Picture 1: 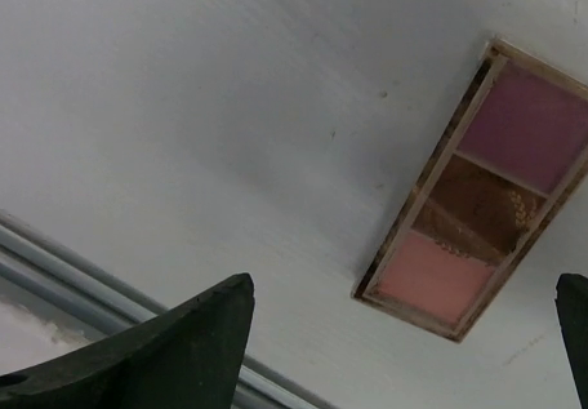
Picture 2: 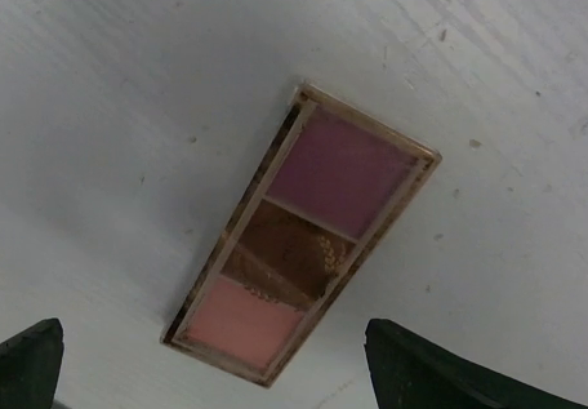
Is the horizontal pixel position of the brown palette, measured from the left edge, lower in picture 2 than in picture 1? yes
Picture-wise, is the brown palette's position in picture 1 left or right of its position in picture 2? right
